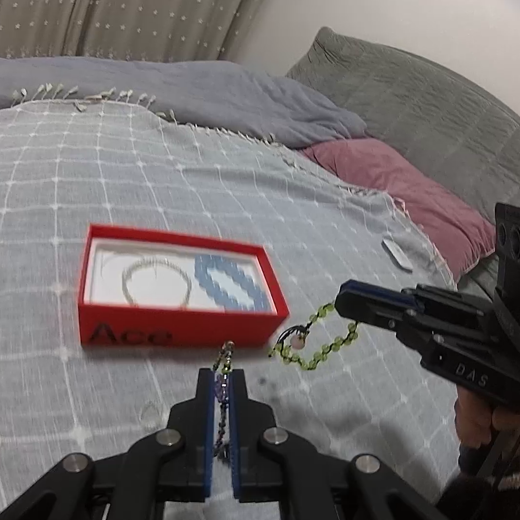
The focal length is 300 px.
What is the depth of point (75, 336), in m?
0.24
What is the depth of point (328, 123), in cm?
91.2
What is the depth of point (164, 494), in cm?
6.6
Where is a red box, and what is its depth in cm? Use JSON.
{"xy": [109, 325], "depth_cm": 22.1}
